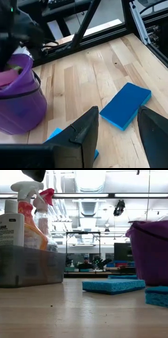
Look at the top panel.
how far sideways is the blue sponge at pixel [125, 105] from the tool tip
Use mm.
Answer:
It's 32mm to the right.
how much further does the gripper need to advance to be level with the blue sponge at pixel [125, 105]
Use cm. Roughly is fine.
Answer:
I'd say 18cm.
